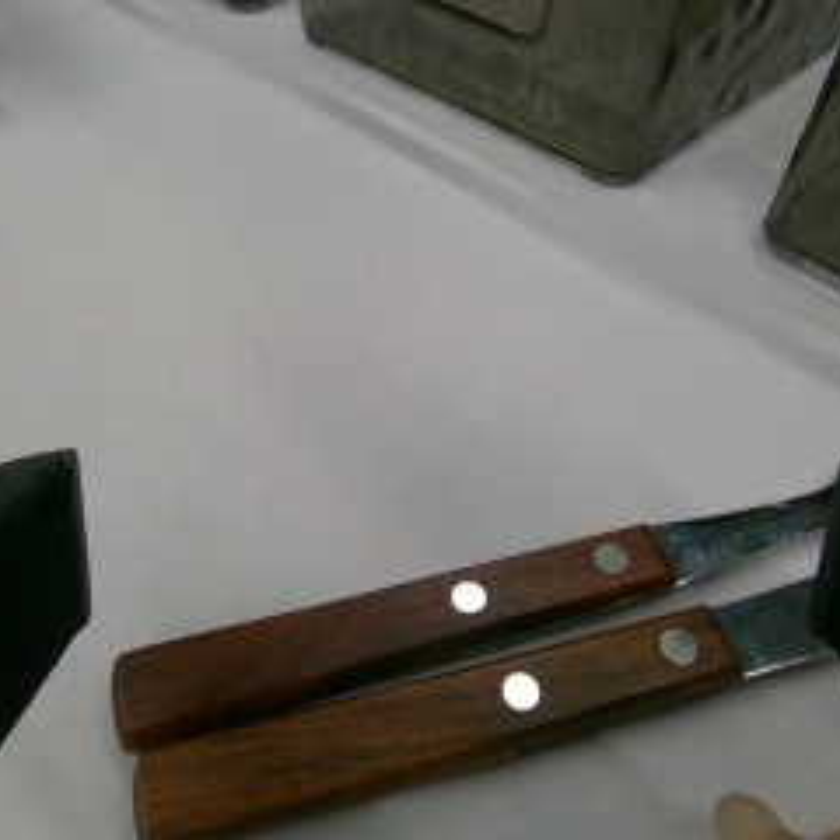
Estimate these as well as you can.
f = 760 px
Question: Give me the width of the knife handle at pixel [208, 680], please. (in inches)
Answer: It measures about 0.5 inches.

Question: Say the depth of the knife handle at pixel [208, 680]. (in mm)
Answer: Close to 121 millimetres.

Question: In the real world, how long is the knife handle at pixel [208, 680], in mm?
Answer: Somewhere around 94 millimetres.

